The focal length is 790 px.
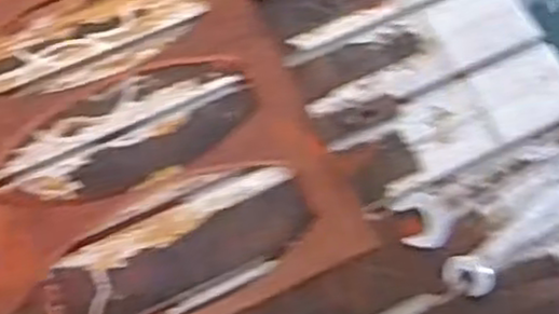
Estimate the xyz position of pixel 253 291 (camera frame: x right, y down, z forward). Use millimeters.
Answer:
(-26, 132, 790)

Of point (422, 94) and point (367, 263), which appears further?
point (422, 94)

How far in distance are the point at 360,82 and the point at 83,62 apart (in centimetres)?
31.5

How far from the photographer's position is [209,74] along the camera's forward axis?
88.4 centimetres

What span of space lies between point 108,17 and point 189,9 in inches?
3.74

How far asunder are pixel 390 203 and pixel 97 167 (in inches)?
12.32

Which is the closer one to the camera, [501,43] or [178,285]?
[178,285]

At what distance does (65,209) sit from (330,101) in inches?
11.84

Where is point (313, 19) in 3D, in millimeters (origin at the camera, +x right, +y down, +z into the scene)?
(40, -162, 928)

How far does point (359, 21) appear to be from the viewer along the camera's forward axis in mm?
910

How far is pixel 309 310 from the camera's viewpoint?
0.79 m

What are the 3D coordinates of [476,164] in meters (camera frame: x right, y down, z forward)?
(0.205, 0.008, 0.821)

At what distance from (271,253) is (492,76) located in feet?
1.02

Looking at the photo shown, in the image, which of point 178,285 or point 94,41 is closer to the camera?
point 178,285

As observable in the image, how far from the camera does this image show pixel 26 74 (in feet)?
2.94

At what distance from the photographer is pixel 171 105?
880mm

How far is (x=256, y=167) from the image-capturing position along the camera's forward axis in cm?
83.6

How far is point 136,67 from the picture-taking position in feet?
2.94

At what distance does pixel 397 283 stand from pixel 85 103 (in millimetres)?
391

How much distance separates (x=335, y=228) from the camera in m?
0.80

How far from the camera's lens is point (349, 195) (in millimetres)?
811
